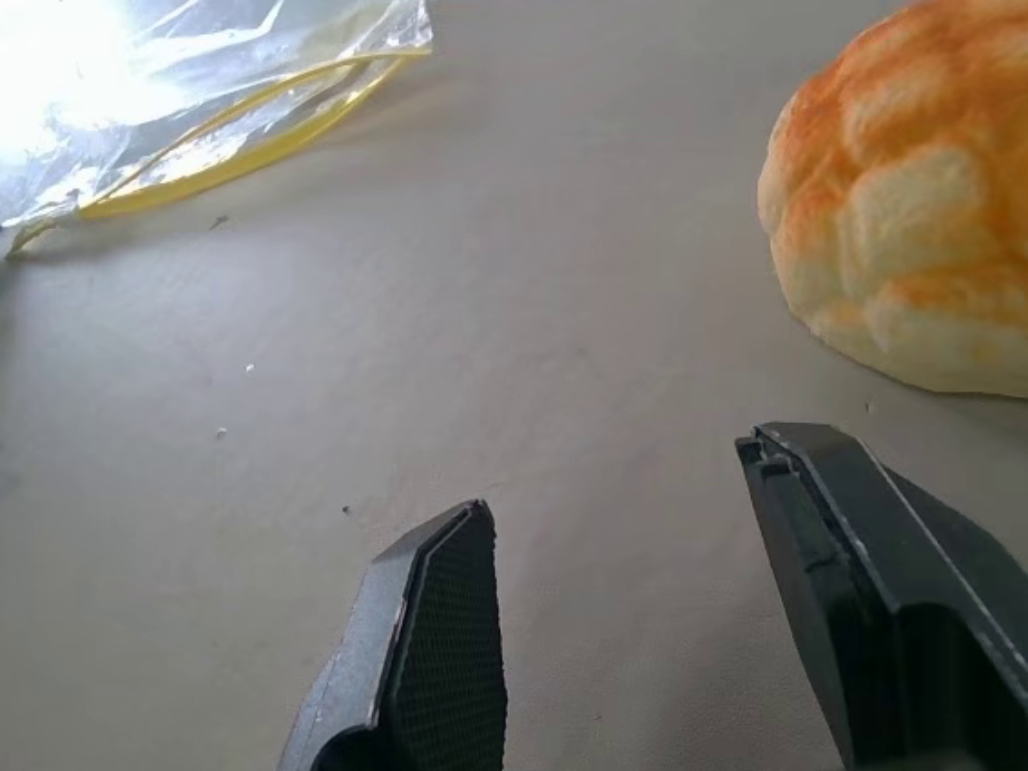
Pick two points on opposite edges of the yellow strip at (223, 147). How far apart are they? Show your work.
True size ≈ 13.0 cm
Edge pixels: (81, 218), (424, 47)
Apparent size = √((424 - 81)² + (218 - 47)²) = 383 px
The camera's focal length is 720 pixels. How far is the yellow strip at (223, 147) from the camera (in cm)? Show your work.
Depth = focal length × true size / apparent size = 720 × 13.0 / 383 = 24.4 cm
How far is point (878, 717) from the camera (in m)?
0.07
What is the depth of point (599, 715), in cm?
10.7
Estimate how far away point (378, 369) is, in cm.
17.3
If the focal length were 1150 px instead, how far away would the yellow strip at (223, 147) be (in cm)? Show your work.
Depth = focal length × true size / apparent size = 1150 × 13.0 / 383 = 39.0 cm
